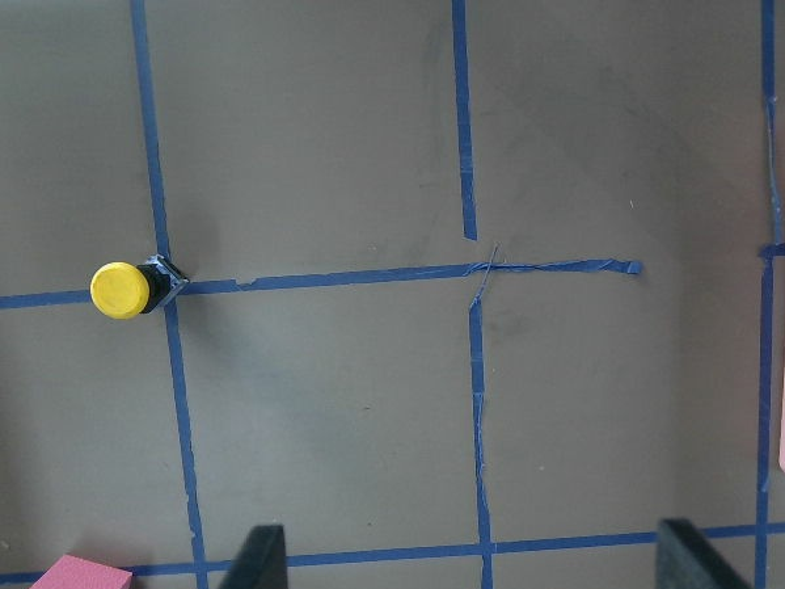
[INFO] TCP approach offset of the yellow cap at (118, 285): 249 millimeters
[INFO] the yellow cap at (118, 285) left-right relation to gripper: Left
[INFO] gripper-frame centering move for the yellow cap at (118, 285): Left 216 millimeters and up 53 millimeters
